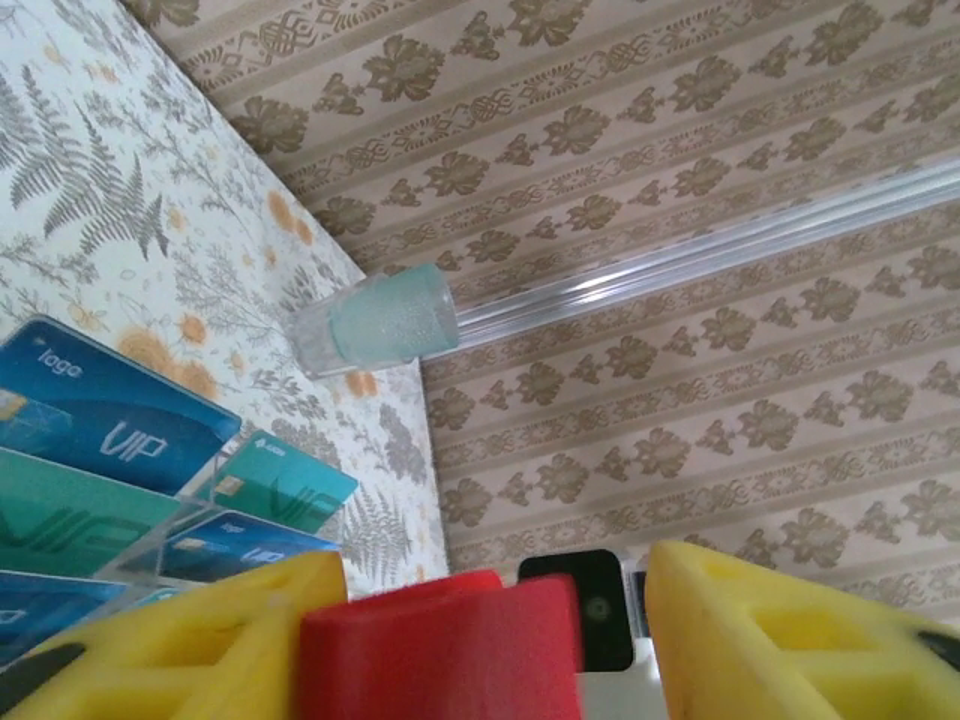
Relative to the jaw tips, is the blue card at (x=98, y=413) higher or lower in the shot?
higher
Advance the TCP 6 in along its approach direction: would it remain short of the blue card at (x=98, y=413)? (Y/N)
N
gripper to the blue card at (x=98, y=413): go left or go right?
left
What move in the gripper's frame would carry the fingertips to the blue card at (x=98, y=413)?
left by 4.8 in, down by 0.8 in, forward by 3.3 in
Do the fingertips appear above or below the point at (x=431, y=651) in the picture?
above
